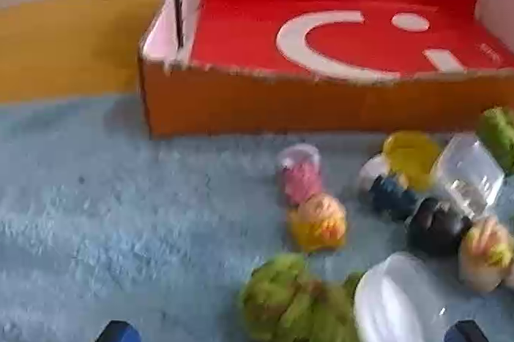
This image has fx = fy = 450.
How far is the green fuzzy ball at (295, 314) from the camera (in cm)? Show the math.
Actual size ~ 3.5 cm
Edges: (241, 315), (354, 314)
Size in the image = sqrt((354 - 241)**2 + (315 - 314)**2) = 113 px
Distance = focal length * actual size / size in the image = 450 * 3.5 / 113 = 13.9 cm
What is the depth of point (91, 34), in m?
0.329
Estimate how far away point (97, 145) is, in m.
0.213
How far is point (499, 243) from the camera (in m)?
0.155
